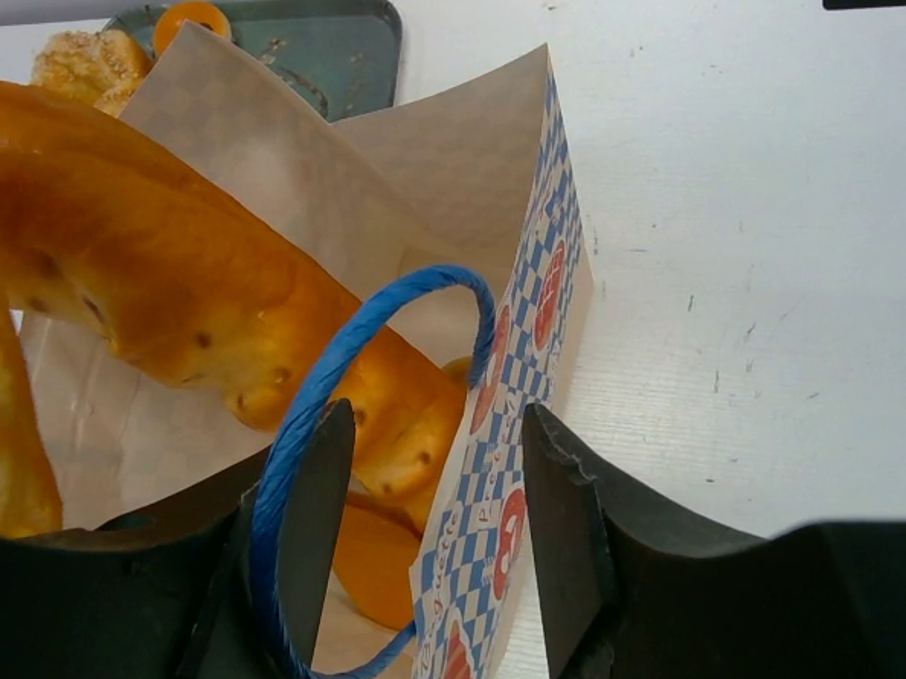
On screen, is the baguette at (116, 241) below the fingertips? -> no
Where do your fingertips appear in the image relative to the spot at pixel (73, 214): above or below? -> below
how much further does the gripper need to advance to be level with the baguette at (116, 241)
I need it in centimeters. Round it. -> 6 cm
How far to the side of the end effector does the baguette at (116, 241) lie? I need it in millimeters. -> 99 mm left
